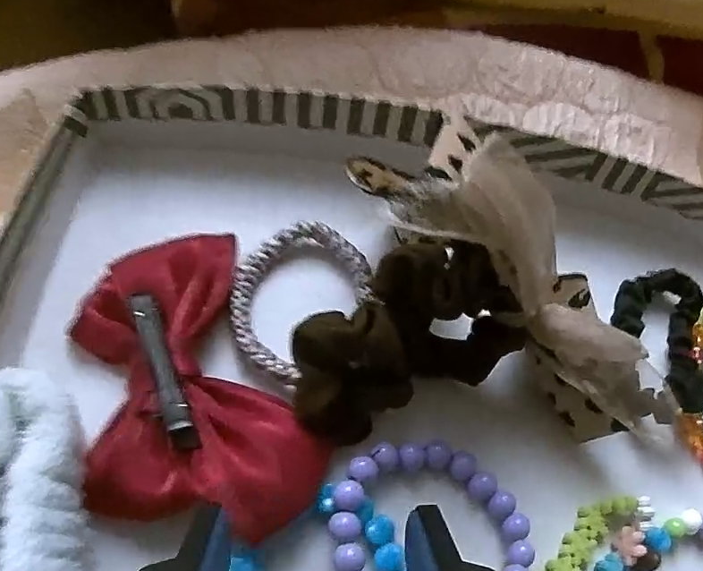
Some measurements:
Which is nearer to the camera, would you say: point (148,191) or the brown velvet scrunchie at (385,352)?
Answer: the brown velvet scrunchie at (385,352)
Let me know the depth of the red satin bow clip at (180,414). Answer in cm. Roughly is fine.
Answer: 14 centimetres
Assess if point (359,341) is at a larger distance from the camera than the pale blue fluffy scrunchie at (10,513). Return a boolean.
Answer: true
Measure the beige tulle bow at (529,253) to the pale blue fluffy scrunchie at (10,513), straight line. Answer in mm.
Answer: 145 millimetres
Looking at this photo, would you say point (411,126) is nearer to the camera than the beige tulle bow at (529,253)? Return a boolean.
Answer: false
